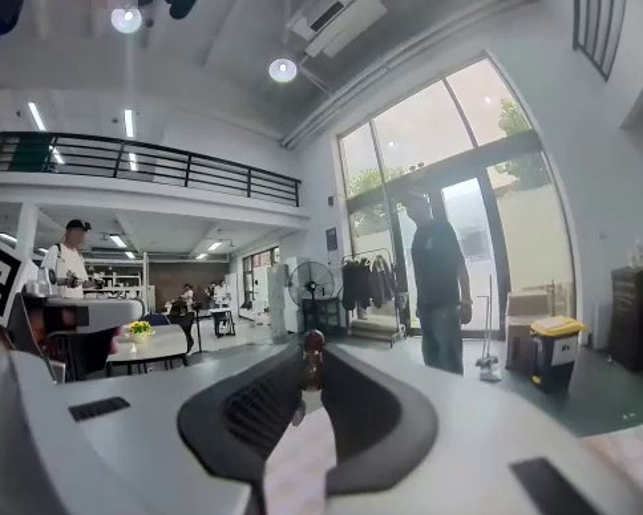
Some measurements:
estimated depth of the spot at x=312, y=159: 15.3 feet.
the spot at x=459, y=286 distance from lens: 4.1 feet.
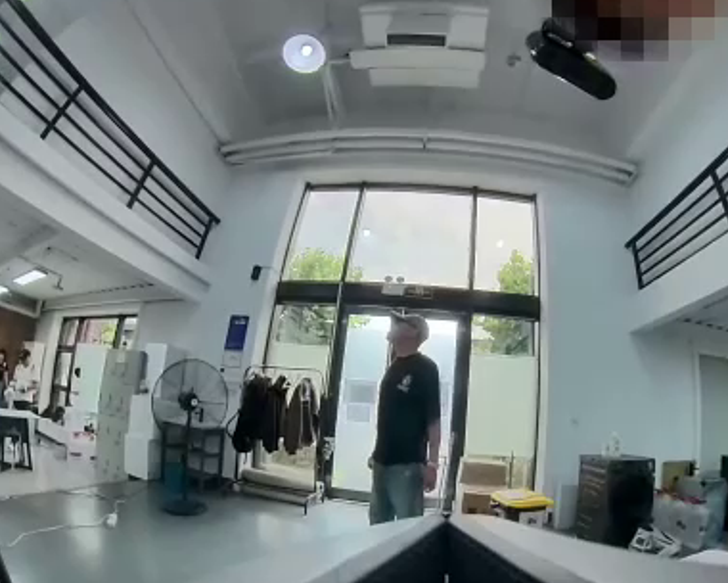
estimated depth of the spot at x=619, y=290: 9.4 feet.
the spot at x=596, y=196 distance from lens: 11.4 feet.
